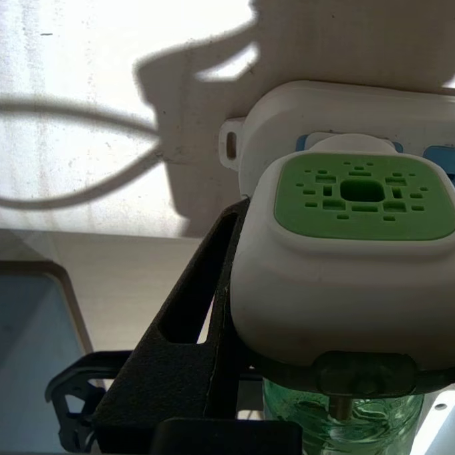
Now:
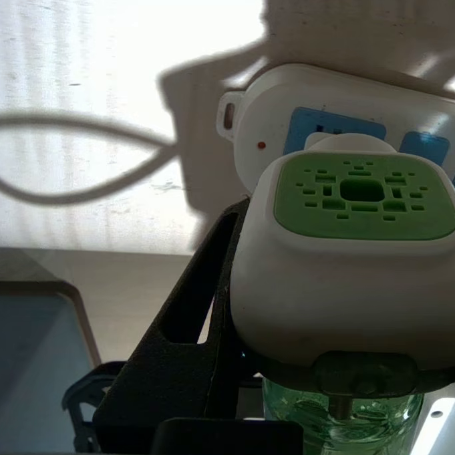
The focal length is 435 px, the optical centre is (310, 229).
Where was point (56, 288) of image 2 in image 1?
[43, 269]
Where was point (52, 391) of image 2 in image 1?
[41, 372]
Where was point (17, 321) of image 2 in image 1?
[4, 301]
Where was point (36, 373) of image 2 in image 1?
[24, 354]
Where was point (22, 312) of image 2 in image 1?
[9, 291]
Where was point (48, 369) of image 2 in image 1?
[36, 349]
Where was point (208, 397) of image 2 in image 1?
on the gripper
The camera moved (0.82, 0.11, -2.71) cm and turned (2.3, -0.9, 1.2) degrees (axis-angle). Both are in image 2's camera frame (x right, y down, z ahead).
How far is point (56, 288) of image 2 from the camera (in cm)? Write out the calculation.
Same point in image 1: (43, 269)
Lens distortion: small
With the camera's turn undone = (43, 269) rotated by (-2.3, 0.9, -1.2) degrees = (52, 292)
Parallax in x = 52 - 56 = -4 px, too small to triangulate
Estimated depth ≈ 126.9 cm
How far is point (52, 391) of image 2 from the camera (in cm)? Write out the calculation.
Same point in image 1: (41, 372)
Lens distortion: small
With the camera's turn undone = (41, 372) rotated by (-2.3, 0.9, -1.2) degrees = (50, 396)
Parallax in y = 396 - 391 = 5 px, too small to triangulate
Estimated depth ≈ 116.3 cm
